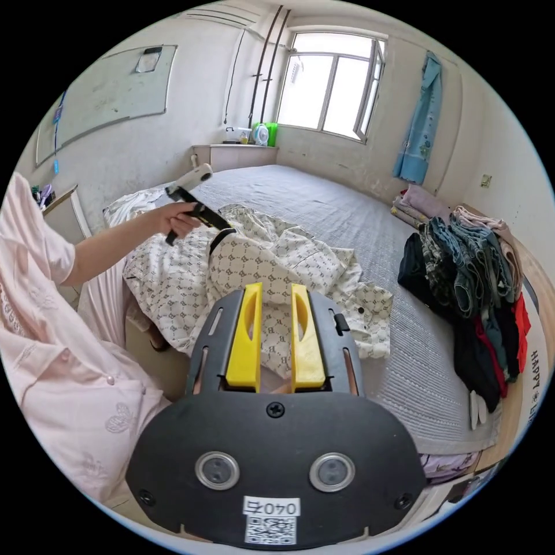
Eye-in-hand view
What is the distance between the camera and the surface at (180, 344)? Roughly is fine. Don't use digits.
twenty-four centimetres

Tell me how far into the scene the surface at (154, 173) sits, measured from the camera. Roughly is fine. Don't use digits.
one hundred one centimetres

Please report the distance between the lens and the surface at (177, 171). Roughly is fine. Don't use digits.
one hundred eighteen centimetres

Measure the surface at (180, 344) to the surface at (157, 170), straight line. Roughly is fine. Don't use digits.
one hundred sixty-eight centimetres

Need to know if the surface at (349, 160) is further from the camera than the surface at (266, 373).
yes

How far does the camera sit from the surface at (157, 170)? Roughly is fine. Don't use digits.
one hundred two centimetres

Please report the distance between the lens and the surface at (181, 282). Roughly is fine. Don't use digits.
thirty-two centimetres

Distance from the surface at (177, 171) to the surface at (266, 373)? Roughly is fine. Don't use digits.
one hundred eighty-three centimetres

